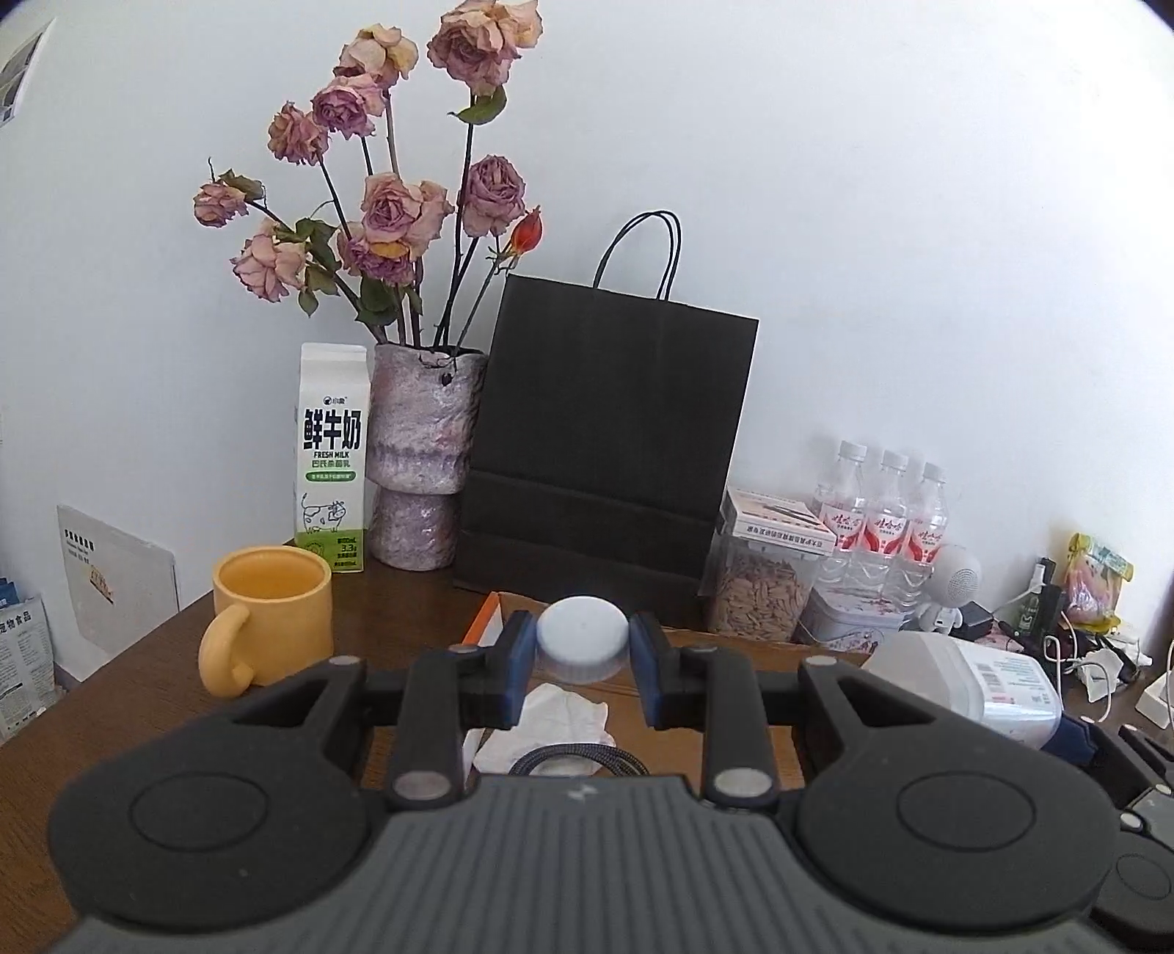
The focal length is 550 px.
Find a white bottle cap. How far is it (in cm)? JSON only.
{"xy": [582, 630], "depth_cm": 14.4}
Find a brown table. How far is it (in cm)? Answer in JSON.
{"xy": [147, 660], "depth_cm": 31.4}
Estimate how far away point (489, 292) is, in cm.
59.2
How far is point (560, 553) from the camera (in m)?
0.560
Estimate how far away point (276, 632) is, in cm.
33.1
